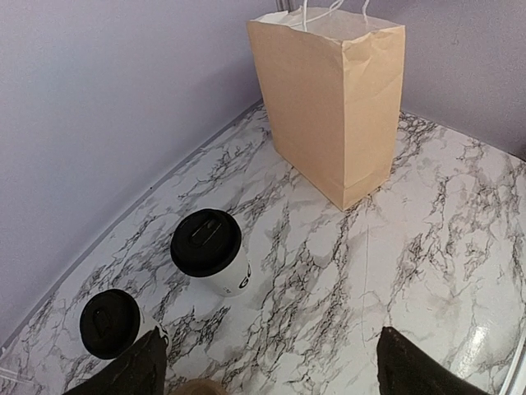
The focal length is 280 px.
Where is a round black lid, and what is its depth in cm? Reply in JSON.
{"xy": [205, 244], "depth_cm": 30.3}
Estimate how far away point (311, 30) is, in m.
0.277
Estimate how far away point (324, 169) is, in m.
0.419
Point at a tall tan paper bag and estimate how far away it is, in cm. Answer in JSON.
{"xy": [329, 77], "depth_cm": 28.5}
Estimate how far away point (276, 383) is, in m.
0.295
